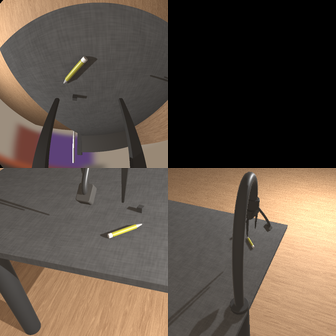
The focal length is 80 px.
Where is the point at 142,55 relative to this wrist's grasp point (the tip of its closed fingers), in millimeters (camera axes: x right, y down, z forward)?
(168, -112, 57)

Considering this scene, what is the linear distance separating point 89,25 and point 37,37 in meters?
0.137

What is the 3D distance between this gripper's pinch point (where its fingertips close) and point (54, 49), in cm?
15.7

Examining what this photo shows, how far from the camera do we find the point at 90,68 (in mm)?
217

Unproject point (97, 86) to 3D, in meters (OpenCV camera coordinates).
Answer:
(0.049, 0.011, 0.271)

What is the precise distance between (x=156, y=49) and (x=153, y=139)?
1097 millimetres

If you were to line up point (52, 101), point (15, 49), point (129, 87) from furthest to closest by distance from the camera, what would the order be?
point (52, 101) → point (129, 87) → point (15, 49)

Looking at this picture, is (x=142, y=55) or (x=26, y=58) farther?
(x=26, y=58)

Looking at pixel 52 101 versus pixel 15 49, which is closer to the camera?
pixel 15 49

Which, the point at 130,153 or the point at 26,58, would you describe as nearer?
the point at 130,153

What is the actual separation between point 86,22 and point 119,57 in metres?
0.127

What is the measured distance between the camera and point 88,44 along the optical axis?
0.165m

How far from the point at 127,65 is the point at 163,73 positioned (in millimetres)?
230

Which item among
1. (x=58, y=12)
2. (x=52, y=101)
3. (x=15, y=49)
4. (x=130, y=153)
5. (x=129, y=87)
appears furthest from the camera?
(x=52, y=101)

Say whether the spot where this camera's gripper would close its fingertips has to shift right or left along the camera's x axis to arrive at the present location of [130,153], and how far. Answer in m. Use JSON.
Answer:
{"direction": "right", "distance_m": 0.042}

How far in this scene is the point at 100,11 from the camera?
106 mm

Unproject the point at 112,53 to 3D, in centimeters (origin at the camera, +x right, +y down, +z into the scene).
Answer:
(7.4, -8.1, 17.8)

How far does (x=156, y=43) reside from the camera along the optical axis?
12.7cm

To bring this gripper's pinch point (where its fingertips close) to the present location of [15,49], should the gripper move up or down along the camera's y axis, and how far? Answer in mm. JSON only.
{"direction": "up", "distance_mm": 137}

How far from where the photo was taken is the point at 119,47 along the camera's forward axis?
0.163m

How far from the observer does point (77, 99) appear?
0.333 m

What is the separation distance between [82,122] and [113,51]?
62.5cm

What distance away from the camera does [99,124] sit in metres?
0.642

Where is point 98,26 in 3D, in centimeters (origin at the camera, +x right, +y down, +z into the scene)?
(3.0, -12.9, 13.2)

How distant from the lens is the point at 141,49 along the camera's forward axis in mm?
155

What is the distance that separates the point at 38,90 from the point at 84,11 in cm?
33.7

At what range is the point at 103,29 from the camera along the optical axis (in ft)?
0.448
